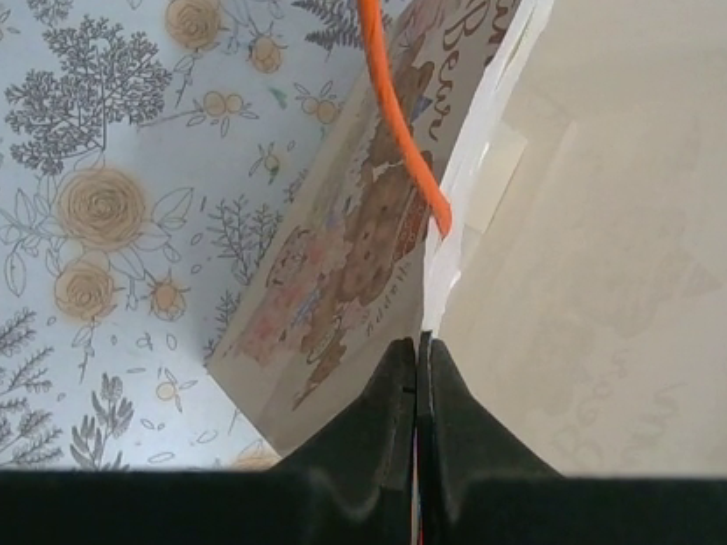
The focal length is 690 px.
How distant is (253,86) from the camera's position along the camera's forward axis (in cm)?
37.3

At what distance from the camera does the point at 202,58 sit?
0.362 m

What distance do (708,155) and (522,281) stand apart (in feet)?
0.331

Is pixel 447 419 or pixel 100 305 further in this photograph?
pixel 100 305

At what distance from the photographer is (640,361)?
0.784 feet

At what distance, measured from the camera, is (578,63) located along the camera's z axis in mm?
280

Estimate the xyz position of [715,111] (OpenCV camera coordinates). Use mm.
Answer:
(127, -58, 237)

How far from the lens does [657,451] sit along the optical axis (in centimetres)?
21.7

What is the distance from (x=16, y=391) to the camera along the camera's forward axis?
0.341m

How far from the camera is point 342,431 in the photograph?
94 mm

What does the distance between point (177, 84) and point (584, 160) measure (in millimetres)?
207

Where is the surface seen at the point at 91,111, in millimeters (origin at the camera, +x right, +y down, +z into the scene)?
(-131, -78, 345)

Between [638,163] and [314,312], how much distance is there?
0.143 metres

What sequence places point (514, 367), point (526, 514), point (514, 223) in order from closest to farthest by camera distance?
point (526, 514), point (514, 367), point (514, 223)

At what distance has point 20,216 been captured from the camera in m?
0.337

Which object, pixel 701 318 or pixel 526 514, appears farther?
pixel 701 318

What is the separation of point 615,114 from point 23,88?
0.271m
